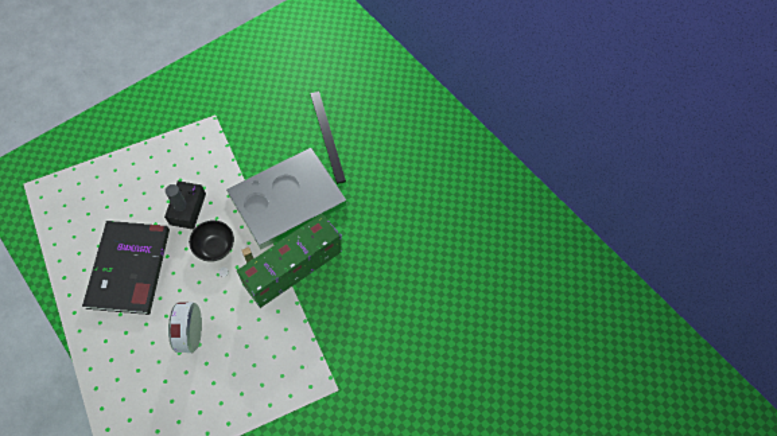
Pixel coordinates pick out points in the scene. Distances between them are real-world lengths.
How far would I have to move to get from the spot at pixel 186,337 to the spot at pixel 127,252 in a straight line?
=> ~23.5 centimetres
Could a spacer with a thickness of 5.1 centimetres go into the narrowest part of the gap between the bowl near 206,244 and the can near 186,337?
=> yep
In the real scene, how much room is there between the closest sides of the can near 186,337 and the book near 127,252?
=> ~6.2 centimetres
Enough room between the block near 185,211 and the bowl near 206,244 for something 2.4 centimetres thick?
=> nope
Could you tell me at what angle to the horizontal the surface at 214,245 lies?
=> ~0°
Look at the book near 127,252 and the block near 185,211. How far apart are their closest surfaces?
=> ~0.8 centimetres
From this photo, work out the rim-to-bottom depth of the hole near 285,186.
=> ~0.6 centimetres
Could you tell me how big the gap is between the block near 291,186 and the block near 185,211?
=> ~4.3 centimetres
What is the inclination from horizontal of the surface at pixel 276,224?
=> ~0°
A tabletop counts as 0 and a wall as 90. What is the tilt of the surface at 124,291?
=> ~0°
